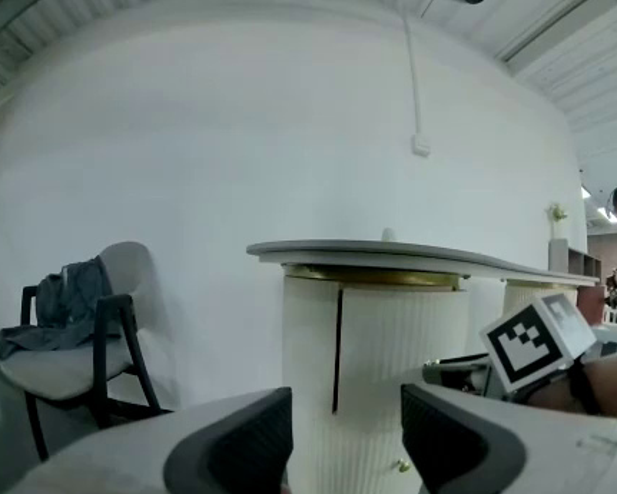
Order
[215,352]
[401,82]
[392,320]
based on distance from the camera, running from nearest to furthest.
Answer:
[392,320], [215,352], [401,82]

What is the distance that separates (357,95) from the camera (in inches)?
35.93

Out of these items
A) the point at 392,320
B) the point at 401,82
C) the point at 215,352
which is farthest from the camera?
the point at 401,82

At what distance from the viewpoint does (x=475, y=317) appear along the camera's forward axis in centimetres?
85.5

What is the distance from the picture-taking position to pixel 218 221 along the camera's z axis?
0.811m

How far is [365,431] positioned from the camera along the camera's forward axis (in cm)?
26.7

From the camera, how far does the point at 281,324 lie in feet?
2.564

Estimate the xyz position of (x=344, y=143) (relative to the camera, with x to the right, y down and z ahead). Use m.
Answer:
(0.141, -0.440, 0.878)

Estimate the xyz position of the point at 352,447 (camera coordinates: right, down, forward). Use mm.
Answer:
(65, 341, 270)

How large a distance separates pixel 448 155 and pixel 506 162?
48.5cm

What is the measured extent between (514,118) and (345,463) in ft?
6.764

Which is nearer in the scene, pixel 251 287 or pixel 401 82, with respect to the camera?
pixel 251 287

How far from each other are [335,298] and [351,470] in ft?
1.091

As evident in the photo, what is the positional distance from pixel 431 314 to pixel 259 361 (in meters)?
0.710

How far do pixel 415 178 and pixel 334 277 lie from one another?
2.698 feet

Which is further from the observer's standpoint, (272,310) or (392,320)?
(272,310)

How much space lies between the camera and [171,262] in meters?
0.782

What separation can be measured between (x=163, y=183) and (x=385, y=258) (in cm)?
93.3

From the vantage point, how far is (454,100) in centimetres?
97.2

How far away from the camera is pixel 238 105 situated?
2.844 feet

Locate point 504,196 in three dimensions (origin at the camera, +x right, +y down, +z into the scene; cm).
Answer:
(109.4, -32.8, 93.5)

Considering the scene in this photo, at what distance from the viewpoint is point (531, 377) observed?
106 mm

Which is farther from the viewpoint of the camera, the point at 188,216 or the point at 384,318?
the point at 188,216
